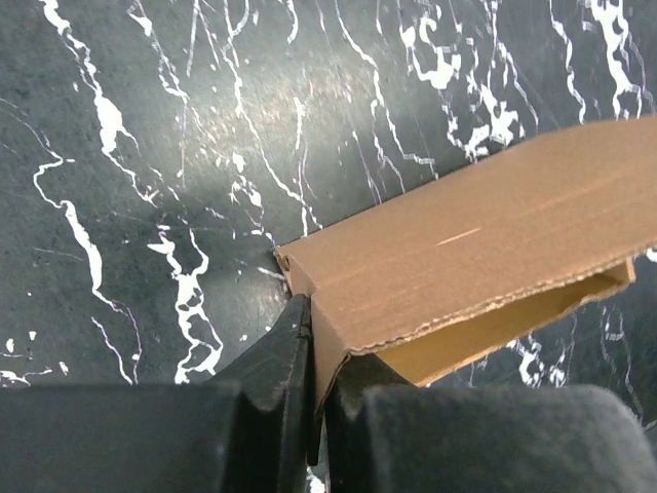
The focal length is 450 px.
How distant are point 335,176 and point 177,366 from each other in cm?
14.4

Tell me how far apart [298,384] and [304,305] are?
5.4cm

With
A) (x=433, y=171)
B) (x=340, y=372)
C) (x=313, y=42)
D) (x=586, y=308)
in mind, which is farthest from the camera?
(x=586, y=308)

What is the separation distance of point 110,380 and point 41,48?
176 millimetres

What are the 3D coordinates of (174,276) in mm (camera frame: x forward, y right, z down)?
(246, -86, 17)

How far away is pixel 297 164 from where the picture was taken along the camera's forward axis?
0.839 feet

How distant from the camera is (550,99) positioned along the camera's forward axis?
0.965ft

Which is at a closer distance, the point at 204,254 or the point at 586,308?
the point at 204,254

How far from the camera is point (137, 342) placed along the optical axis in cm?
24.6

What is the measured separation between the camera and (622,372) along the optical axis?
1.139 feet

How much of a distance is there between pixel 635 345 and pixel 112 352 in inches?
14.80

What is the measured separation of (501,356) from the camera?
31.4cm

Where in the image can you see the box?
[510, 236]

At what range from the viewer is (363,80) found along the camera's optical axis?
25.9cm

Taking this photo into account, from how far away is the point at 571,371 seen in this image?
333 millimetres

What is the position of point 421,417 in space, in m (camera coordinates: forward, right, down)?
(0.032, 0.007, 0.012)

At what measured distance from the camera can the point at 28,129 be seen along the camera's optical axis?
217 millimetres

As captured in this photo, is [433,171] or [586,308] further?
[586,308]
